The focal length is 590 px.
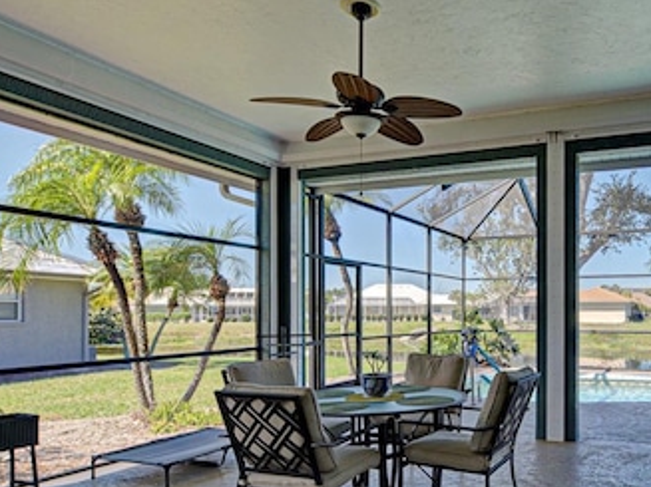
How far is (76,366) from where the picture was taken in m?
5.07

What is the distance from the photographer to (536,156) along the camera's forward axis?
567 cm

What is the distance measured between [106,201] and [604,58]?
4.21m

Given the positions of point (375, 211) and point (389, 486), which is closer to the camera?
point (389, 486)

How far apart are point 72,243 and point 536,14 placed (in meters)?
3.91

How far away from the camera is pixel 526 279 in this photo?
982 centimetres

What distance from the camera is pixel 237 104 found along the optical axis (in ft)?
19.5

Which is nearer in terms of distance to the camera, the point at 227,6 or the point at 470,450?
the point at 470,450

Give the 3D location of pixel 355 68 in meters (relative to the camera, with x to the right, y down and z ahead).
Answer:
(0.28, -1.37, 4.88)

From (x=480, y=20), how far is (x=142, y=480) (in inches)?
163

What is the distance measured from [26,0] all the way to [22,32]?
50 cm

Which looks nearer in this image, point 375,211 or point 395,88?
point 395,88

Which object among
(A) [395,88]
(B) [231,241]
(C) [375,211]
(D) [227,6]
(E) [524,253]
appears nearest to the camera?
(D) [227,6]

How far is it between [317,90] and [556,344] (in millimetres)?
3170

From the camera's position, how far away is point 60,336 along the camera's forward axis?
5.02m

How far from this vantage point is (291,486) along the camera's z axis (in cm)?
298

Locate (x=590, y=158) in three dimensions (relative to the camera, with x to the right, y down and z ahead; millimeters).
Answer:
(2604, -852, 5529)

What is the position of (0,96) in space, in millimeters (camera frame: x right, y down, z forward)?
(-2170, -992, 4759)

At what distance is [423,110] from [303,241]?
12.0 ft

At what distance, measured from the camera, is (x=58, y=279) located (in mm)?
5098

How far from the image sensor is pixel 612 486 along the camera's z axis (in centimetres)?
381

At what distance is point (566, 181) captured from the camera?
17.9ft

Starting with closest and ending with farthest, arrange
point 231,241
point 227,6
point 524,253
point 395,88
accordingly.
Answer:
point 227,6
point 395,88
point 231,241
point 524,253
